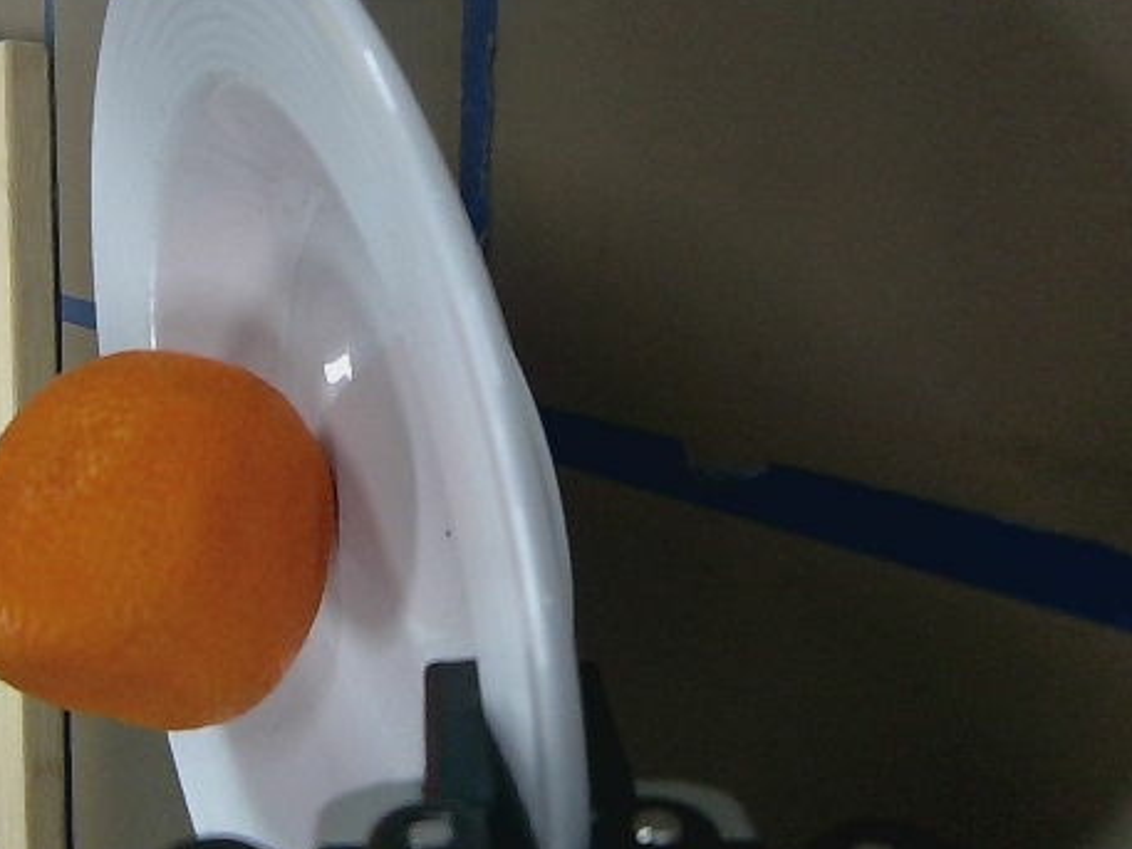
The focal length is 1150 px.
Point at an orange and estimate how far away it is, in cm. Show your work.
Location: (142, 545)
Endpoints: (91, 711), (208, 359)
Size in the image = sqrt((208 - 91)**2 + (711 - 359)**2) = 371 px
Real size ~ 6.7 cm
Depth = focal length * real size / size in the image = 1150 * 6.7 / 371 = 20.8 cm
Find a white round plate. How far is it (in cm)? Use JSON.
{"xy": [281, 233], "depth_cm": 22.9}
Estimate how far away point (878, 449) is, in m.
0.152
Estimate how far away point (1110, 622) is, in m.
0.130
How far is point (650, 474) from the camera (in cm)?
18.6
